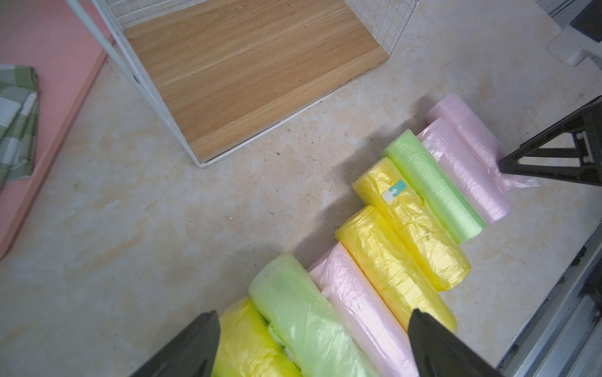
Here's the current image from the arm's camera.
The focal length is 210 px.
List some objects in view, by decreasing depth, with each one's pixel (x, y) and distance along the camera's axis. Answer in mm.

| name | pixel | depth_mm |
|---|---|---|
| pink plastic bag roll | [483, 144] | 263 |
| pink plastic bag roll | [439, 138] | 247 |
| green plastic bag roll | [416, 164] | 228 |
| yellow plastic bag roll | [382, 187] | 213 |
| yellow plastic bag roll | [382, 258] | 198 |
| pink plastic bag roll | [370, 322] | 189 |
| green plastic bag roll | [297, 313] | 168 |
| yellow plastic bag roll | [246, 347] | 166 |

